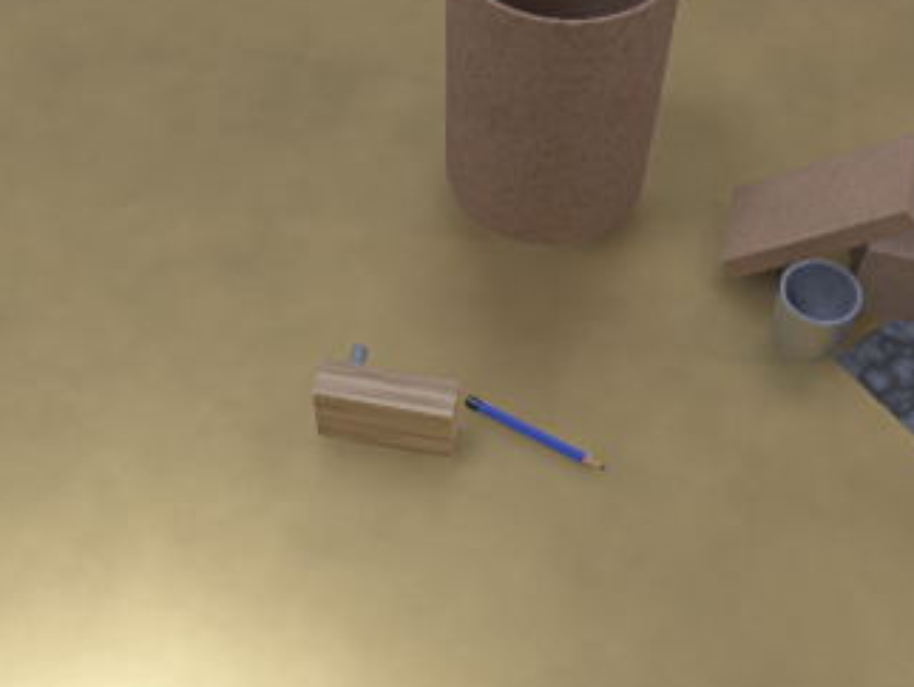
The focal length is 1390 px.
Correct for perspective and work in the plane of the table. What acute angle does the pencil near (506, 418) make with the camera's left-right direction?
30°
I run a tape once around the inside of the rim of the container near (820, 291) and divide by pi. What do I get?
0.041 m
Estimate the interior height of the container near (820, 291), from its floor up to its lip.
0.035 m
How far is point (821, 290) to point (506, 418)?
0.202 m
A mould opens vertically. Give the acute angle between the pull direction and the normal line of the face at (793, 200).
40°
